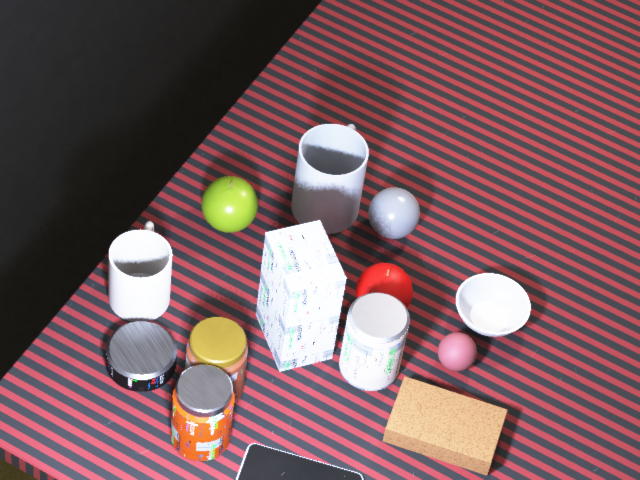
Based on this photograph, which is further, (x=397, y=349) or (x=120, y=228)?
(x=120, y=228)

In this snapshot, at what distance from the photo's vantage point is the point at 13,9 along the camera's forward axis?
2.290 m

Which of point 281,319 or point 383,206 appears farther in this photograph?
point 383,206

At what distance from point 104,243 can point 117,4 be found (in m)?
0.514

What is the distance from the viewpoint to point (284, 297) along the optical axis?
2141mm

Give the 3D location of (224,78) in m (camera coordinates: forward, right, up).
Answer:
(3.113, -0.162, 0.274)

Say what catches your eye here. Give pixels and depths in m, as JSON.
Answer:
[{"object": "ball", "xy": [394, 213], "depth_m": 2.336}, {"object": "box", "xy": [445, 425], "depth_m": 2.178}]

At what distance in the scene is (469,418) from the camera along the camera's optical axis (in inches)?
86.13

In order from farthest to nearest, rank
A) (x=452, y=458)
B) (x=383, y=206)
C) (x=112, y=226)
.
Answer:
1. (x=112, y=226)
2. (x=383, y=206)
3. (x=452, y=458)

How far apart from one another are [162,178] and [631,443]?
1.111 metres

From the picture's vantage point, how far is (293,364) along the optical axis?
2.237 m

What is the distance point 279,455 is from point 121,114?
798 millimetres

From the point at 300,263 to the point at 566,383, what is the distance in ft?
1.264

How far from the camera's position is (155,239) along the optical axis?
2.247 meters

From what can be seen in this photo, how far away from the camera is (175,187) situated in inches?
94.64

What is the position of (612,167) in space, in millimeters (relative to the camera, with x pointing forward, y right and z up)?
(2500, 399, 99)

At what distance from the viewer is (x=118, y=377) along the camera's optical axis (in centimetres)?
218.7

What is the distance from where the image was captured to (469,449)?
216.1cm
